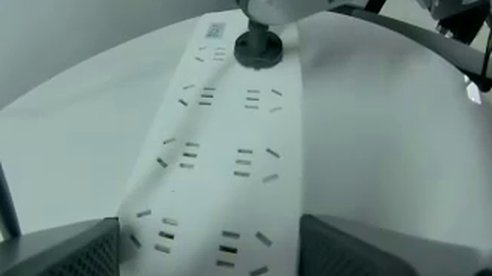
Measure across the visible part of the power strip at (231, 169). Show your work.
Real span ≈ 10.1 cm
Opposite edges: (136, 165), (301, 173)
Span in the image = √((301 − 136)² + (173 − 165)²) = 165 px
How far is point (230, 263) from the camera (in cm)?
8.9
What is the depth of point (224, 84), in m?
0.176
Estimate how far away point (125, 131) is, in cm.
17.7
